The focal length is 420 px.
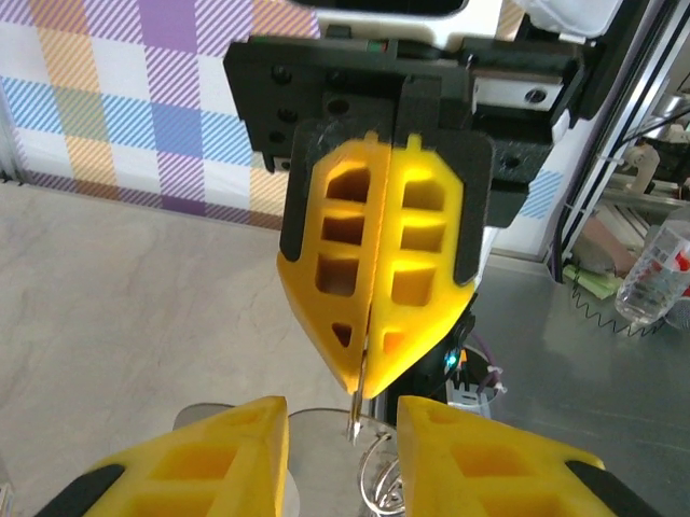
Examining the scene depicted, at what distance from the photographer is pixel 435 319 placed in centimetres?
10.4

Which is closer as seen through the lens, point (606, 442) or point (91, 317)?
point (606, 442)

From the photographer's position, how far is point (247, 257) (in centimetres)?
66.8

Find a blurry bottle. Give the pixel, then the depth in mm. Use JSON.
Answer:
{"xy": [656, 276], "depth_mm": 611}

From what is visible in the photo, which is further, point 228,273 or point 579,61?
point 228,273

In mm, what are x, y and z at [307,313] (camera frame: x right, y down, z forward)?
(-8, 13, 106)

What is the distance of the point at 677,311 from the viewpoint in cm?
64.8

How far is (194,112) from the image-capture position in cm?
71.9

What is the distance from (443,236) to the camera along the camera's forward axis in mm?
106

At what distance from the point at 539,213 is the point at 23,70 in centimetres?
91.7

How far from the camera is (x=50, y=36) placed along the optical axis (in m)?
0.676

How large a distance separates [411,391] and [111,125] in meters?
0.682

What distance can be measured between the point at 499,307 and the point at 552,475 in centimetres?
62.7

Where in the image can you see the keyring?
(381, 476)

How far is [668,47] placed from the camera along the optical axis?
1.799ft

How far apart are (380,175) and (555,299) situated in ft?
2.209

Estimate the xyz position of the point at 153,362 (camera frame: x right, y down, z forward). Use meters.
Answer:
(-0.213, 0.118, 0.485)

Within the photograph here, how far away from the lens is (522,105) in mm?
130

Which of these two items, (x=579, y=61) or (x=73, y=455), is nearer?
(x=579, y=61)
